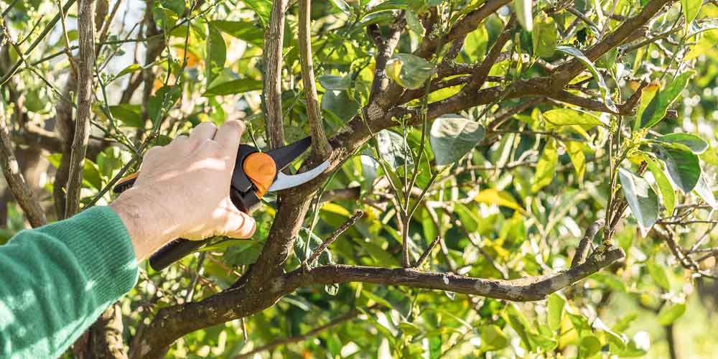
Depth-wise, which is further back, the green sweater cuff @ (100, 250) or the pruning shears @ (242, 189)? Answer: pruning shears
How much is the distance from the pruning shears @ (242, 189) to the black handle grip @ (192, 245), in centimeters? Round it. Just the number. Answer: 8
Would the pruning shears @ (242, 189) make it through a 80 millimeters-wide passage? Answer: Yes
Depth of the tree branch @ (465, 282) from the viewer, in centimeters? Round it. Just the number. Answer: 119
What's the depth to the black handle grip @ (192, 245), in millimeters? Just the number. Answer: 1204
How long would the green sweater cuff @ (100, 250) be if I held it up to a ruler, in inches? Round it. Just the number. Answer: 3
